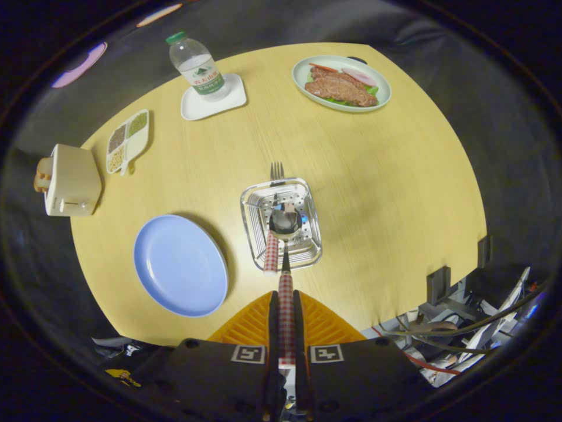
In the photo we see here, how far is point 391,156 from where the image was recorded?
292mm

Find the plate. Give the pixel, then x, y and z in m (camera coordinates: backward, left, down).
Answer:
(180,265), at (-0.306, 0.187, 0.112)

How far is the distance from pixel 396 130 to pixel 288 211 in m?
0.297

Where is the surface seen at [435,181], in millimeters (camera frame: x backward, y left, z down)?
(-282, -301, -72)

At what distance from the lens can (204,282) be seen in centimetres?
29.9

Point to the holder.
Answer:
(305, 244)

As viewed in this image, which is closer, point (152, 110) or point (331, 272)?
point (331, 272)

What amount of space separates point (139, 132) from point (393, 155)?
1.762 ft

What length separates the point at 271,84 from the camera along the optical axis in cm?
32.0

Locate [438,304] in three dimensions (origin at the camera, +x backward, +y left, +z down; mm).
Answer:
(-234, -309, 207)

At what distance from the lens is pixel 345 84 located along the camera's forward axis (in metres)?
0.271

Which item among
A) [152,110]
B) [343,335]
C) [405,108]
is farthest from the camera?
[152,110]

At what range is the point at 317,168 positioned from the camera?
0.300m

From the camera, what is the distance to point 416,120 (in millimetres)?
294

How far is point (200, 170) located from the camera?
0.318 metres

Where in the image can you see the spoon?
(285,257)

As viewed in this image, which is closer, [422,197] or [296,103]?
[422,197]

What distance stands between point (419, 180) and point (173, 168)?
18.34 inches

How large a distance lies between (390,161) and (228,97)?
34.5 cm

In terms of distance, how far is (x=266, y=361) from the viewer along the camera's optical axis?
0.168 ft
